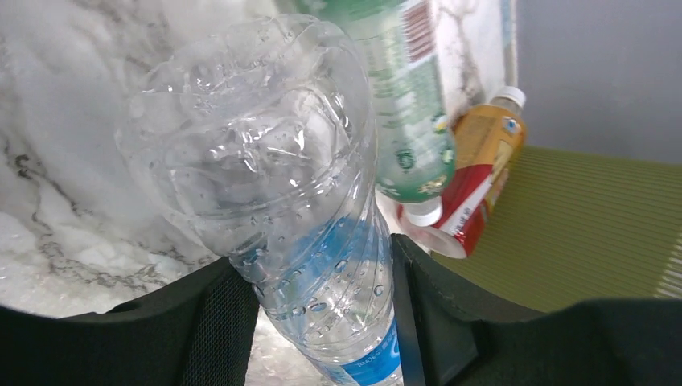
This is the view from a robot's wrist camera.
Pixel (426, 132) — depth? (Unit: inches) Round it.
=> Approximately 8 in.
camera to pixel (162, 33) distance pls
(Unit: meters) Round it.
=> Approximately 0.15 m.
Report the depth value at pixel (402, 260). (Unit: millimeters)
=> Approximately 119 mm.
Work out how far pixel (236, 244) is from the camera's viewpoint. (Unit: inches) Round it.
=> Approximately 4 in.
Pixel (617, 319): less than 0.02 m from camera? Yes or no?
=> No.
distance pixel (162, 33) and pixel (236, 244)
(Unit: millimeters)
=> Approximately 103 mm.
